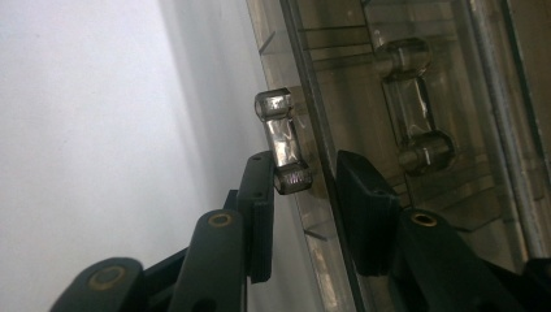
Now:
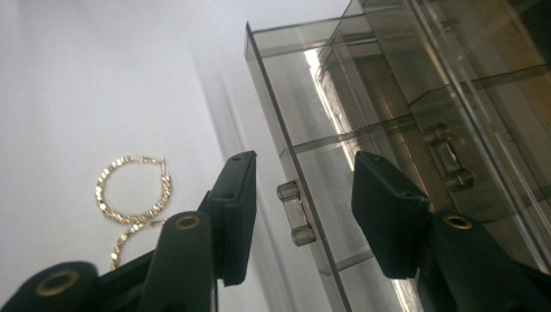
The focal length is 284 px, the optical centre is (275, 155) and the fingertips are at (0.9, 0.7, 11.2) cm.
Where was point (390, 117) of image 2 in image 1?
[335, 23]
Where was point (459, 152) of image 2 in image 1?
[435, 100]
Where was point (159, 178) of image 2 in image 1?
out of view
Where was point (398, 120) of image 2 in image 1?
[346, 33]
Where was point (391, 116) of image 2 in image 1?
[338, 22]
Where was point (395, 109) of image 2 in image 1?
[345, 9]
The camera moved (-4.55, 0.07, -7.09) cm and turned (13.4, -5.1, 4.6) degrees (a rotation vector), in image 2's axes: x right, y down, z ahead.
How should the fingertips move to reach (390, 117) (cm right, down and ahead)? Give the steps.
In image 1: (335, 23)
Lens distortion: small
Without the rotation = (335, 23) rotated by (-13.4, 5.1, -4.6) degrees = (349, 90)
Parallax in x = 349 - 390 = -41 px
Pixels from centre = 349 - 275 = 74 px
Depth = (focal length · move right - pixels from centre · move ahead) / parallax = (284 · (-4.55) - 74 · (-7.09)) / (-41) = (-1292.2 - (-524.66)) / (-41) = -767.54 / (-41) = 18.7 cm
Right of the camera = (x - centre x) · depth / focal length = (390 - 275) · 18.7 / 284 = 7.6 cm
Down from the camera = (y - centre y) · depth / focal length = (117 - 155) · 18.7 / 284 = -2.5 cm
Offset = (right, down, depth) - fingertips = (7.6, -2.5, 18.7) - (0.9, 0.7, 11.2) = (6.7, -3.2, 7.5) cm
Between the fingers? no
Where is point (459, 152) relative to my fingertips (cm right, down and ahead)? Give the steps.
In image 1: (435, 100)
Lens distortion: small
Without the rotation = (435, 100) rotated by (-13.4, 5.1, -4.6) degrees = (463, 152)
Parallax in x = 463 - 459 = 4 px, too small to triangulate
Depth by eye ≈ 14.1 cm
Right of the camera = (x - centre x) · depth / focal length = (459 - 275) · 14.1 / 284 = 9.1 cm
Down from the camera = (y - centre y) · depth / focal length = (152 - 155) · 14.1 / 284 = -0.1 cm
Offset = (right, down, depth) - fingertips = (9.1, -0.1, 14.1) - (0.9, 0.7, 11.2) = (8.2, -0.8, 2.9) cm
Between the fingers? no
